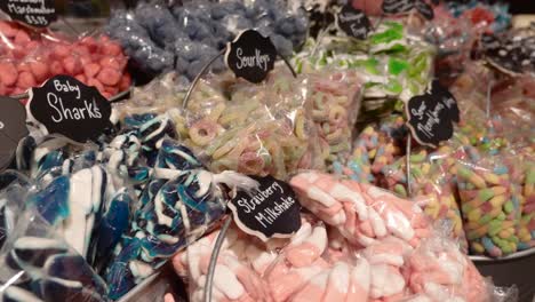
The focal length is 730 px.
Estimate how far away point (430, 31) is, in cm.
119.0
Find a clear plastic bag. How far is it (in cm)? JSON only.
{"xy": [253, 126], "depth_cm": 77.5}
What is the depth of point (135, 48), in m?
0.990
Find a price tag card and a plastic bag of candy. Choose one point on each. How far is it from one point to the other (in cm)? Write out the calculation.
Price tag card: pixel (70, 109), depth ≈ 72.4 cm
Plastic bag of candy: pixel (334, 110), depth ≈ 90.2 cm
Gap across the image ≈ 27.9 cm
Depth gap = 90.2 − 72.4 = 17.8 cm
Distance = √(gap across the image² + depth gap²) = √(27.9² + 17.8²) = 33.1 cm
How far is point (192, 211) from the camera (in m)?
0.687
